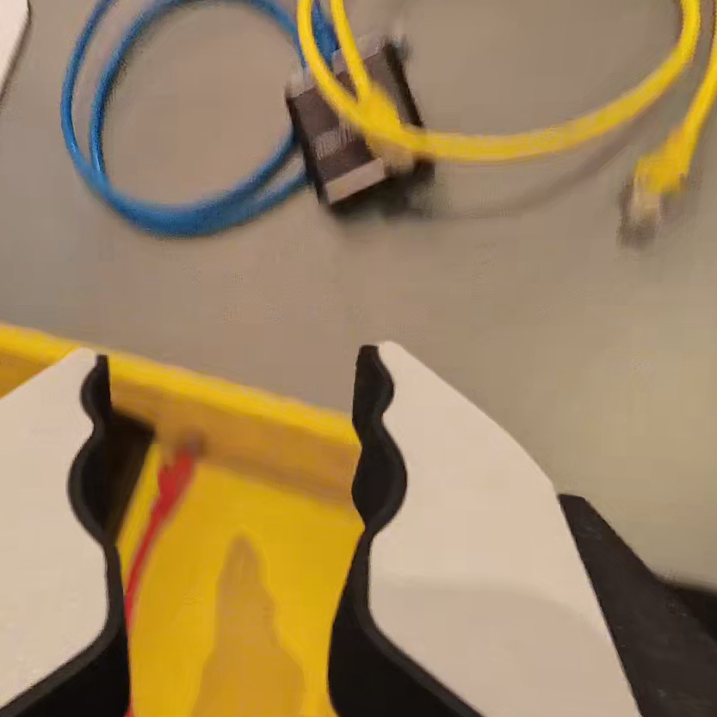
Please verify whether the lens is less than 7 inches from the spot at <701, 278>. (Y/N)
N.
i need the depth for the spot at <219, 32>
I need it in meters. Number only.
0.384
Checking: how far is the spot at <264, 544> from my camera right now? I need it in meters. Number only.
0.299
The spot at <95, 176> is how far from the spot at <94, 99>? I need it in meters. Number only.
0.055
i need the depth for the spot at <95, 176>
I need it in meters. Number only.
0.359
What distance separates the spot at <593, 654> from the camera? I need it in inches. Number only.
2.9
